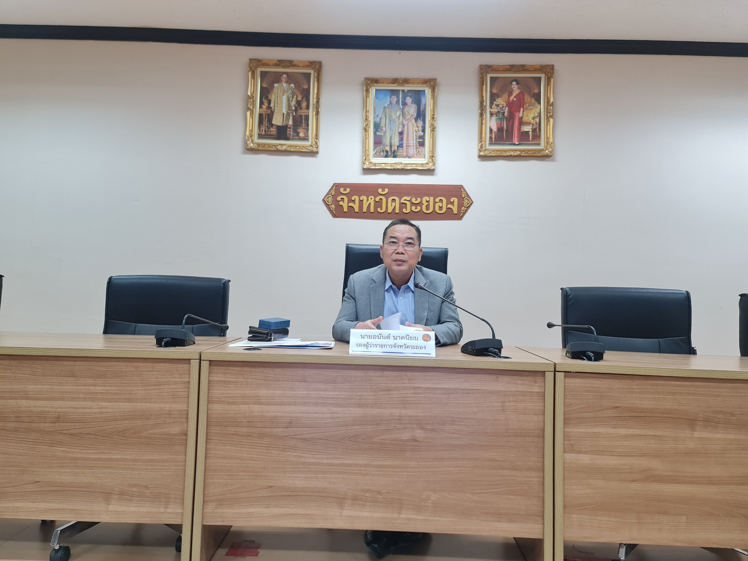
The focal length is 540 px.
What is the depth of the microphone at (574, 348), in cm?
213.2
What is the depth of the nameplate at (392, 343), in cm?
191.7
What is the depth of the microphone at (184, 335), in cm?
216.3
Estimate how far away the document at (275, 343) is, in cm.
216.9
